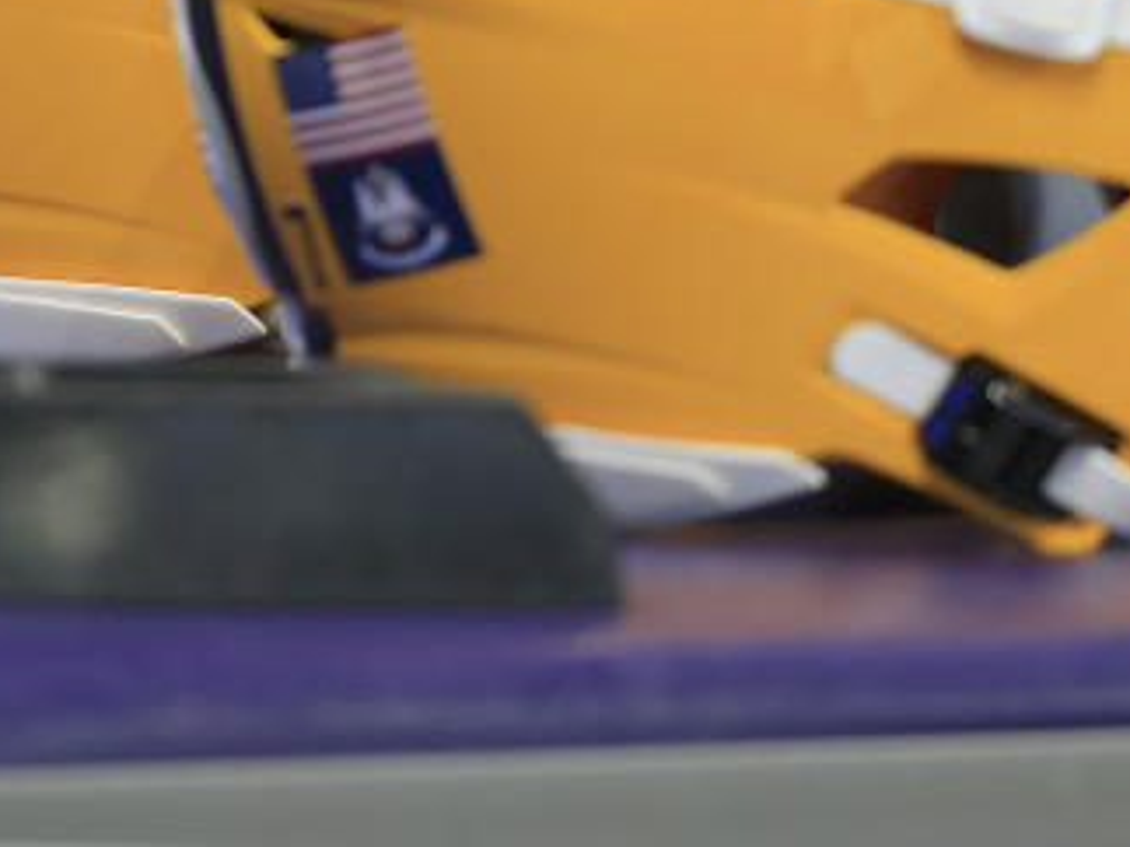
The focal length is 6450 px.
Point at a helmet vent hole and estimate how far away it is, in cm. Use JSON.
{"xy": [991, 208], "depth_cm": 127.9}
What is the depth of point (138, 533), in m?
1.140
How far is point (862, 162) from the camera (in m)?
1.224
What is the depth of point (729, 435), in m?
1.239
